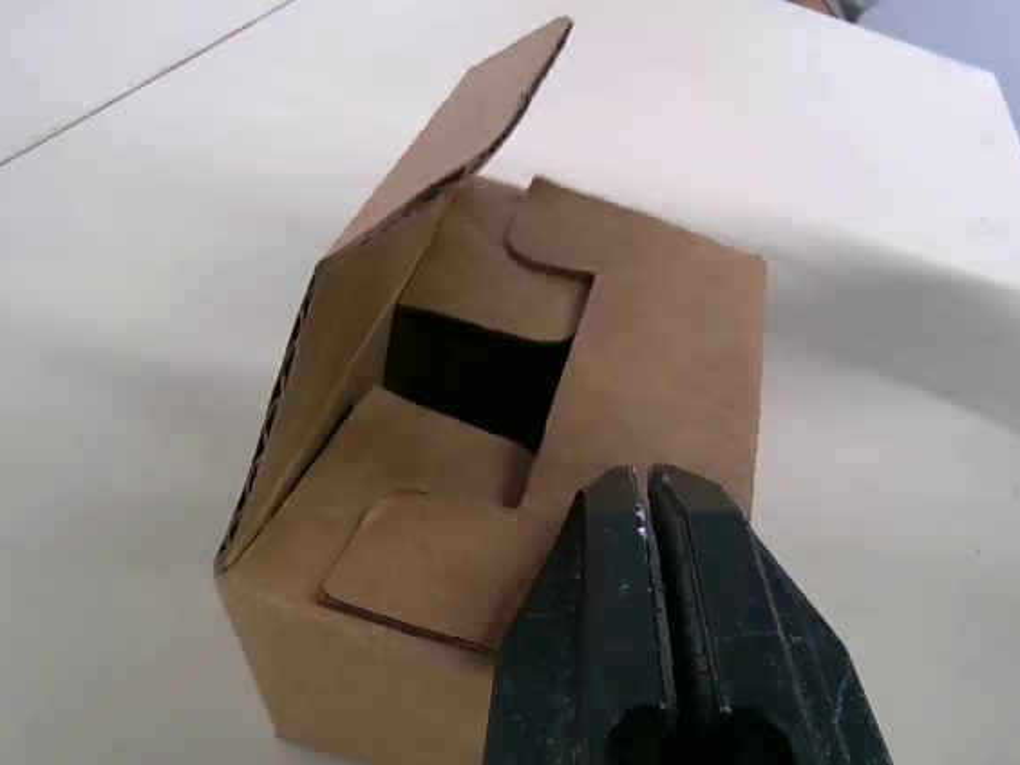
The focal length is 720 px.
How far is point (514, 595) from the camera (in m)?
0.090
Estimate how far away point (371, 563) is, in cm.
9.1
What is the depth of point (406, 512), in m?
0.095
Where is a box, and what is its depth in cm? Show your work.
Position in the image: (500, 344)
Edges: (250, 666), (670, 224)
Size in the image = sqrt((670 - 250)^2 + (666 - 224)^2) = 610 px
Actual size ≈ 10.6 cm
Distance = focal length * actual size / size in the image = 720 * 10.6 / 610 = 12.5 cm
